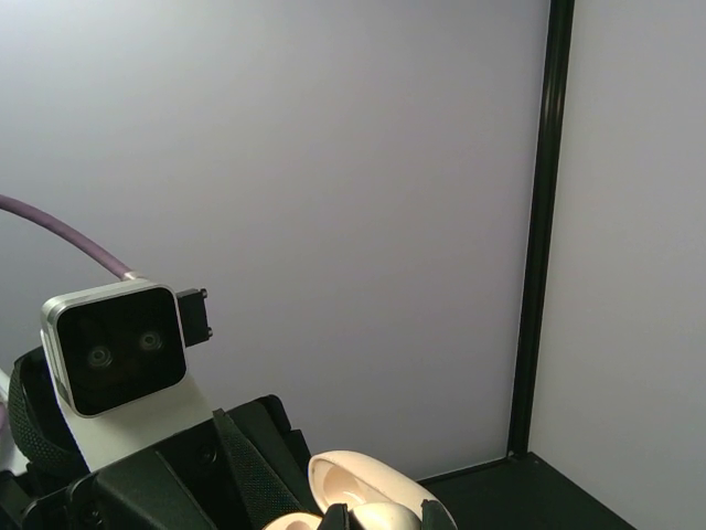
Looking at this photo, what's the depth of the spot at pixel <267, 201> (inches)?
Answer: Roughly 27.5 inches.
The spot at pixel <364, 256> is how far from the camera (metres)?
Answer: Estimated at 0.765 metres.
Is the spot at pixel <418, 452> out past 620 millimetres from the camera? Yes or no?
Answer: yes
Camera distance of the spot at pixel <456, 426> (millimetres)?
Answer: 882 millimetres from the camera.
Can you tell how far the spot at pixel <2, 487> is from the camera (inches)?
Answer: Depth: 10.7 inches.
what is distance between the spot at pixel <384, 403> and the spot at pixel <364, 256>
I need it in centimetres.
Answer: Roughly 26.0 centimetres in a straight line.
